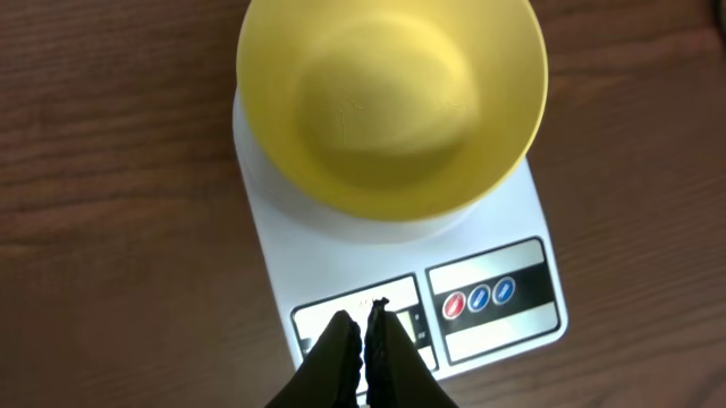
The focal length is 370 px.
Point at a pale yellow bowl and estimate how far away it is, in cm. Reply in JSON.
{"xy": [394, 85], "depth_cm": 18.1}
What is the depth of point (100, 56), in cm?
21.4
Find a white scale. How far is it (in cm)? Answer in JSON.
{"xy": [459, 266], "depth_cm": 19.7}
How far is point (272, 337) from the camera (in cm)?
20.7
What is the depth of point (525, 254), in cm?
20.1
